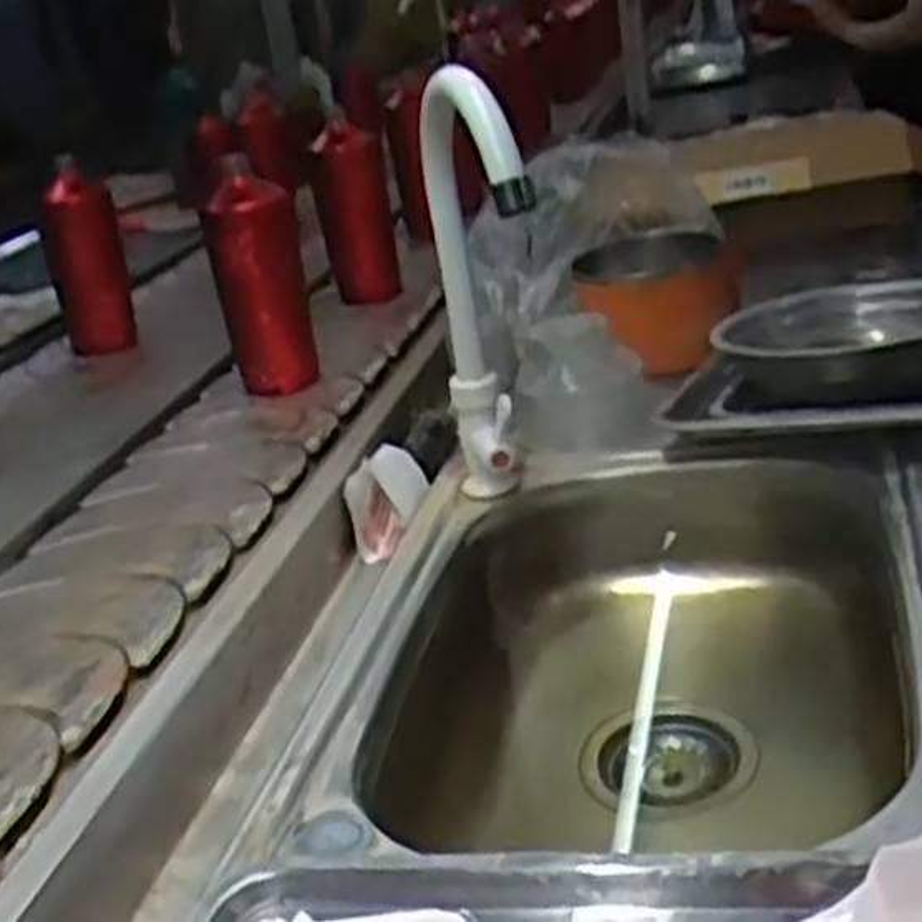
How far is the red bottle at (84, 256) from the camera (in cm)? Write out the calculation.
Edge pixels: (63, 155), (110, 353)
Physical size ~ 21.6 cm
Size in pixels = sqrt((110 - 63)**2 + (353 - 155)**2) = 204 px
Focal length ~ 1220 px
Depth = focal length * physical size / size in pixels = 1220 * 21.6 / 204 = 129.2 cm
